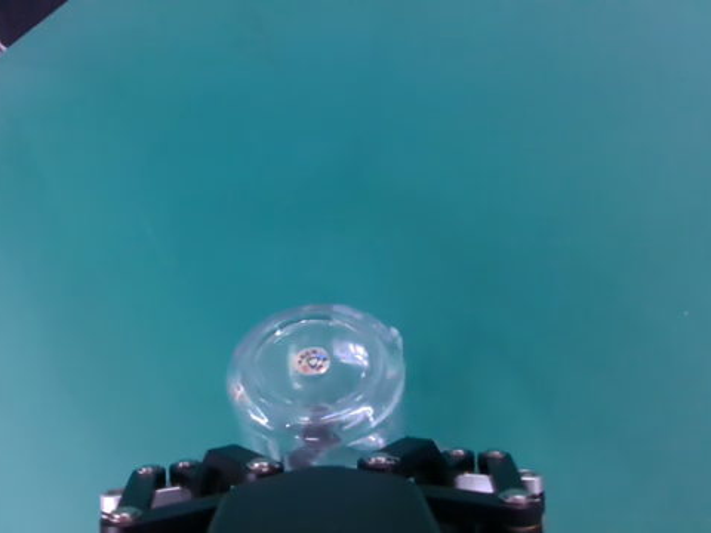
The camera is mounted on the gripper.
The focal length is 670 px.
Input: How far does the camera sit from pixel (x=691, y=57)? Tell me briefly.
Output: 42.3 cm, roughly.
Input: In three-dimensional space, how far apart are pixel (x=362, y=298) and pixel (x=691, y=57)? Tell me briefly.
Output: Around 25.1 cm, point to point.
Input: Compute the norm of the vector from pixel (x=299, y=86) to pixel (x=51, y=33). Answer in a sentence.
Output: They're about 18.0 cm apart.
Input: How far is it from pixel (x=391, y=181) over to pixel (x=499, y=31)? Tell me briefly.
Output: Roughly 11.9 cm.
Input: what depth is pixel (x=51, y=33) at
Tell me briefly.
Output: Around 45.8 cm.
